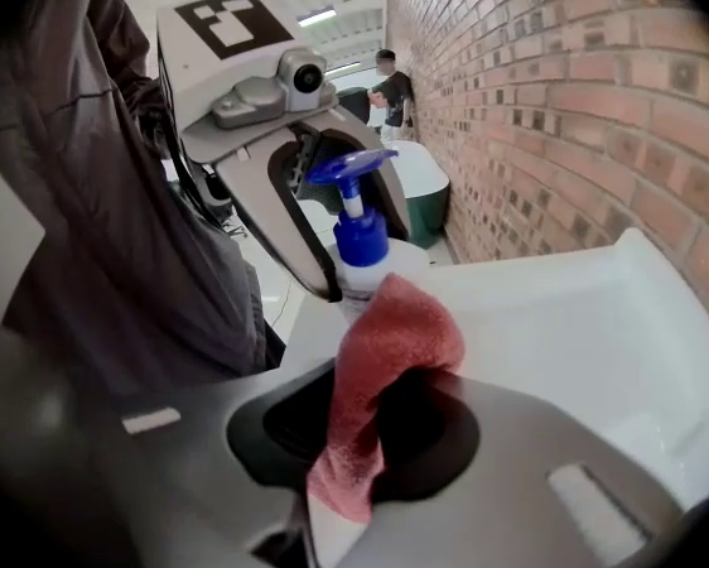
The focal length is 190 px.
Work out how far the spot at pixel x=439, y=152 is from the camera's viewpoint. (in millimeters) 1164 millimeters.
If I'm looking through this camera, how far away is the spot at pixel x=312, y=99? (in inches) 3.3 inches from the camera.
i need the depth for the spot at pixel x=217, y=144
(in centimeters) Roughly 6.9 centimeters.
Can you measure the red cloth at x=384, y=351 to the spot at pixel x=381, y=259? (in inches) Roughly 1.7 inches.
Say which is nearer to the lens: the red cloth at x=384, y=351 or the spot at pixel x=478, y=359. The red cloth at x=384, y=351 is nearer.
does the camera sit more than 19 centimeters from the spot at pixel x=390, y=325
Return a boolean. false
